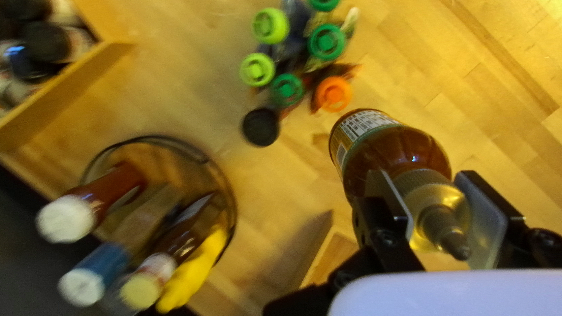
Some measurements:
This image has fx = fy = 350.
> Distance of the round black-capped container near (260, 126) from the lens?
The depth is 403 millimeters.
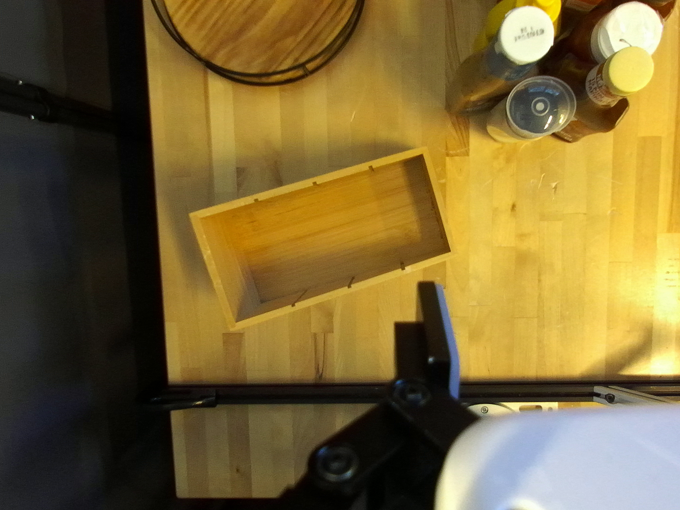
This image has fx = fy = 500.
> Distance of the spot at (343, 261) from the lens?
The depth is 607 millimeters.
